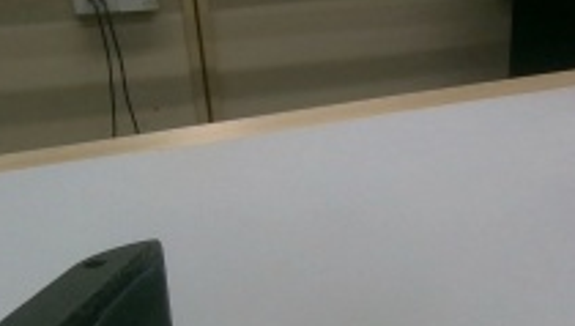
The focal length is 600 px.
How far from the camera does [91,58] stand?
4.706ft

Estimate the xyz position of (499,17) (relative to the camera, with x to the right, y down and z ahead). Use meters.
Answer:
(0.667, -0.456, 1.839)

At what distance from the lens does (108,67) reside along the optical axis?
1.455 m

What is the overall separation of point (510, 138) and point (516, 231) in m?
0.135

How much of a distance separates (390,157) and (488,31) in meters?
1.610

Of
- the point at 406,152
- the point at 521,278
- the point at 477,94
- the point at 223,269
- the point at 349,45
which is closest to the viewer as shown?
the point at 521,278

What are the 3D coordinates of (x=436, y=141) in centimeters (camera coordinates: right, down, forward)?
(10.7, -1.6, 41.7)

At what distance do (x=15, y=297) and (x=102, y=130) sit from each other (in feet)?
4.135

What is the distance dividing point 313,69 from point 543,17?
614 mm

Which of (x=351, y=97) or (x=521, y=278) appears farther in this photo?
(x=351, y=97)

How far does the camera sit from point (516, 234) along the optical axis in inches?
11.81

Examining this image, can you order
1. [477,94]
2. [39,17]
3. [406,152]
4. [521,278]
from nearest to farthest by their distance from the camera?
[521,278], [406,152], [477,94], [39,17]

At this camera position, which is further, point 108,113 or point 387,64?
point 387,64

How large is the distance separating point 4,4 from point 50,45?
110 millimetres

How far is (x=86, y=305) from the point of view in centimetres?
7.4

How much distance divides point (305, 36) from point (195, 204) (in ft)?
4.373

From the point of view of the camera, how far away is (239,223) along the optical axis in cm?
32.8

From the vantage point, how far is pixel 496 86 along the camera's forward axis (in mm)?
610

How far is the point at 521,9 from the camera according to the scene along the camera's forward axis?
1.373 metres

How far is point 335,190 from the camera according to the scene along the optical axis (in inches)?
14.08

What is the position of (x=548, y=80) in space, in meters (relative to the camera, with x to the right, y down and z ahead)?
(0.282, -0.090, 0.619)

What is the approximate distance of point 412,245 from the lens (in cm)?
29.6
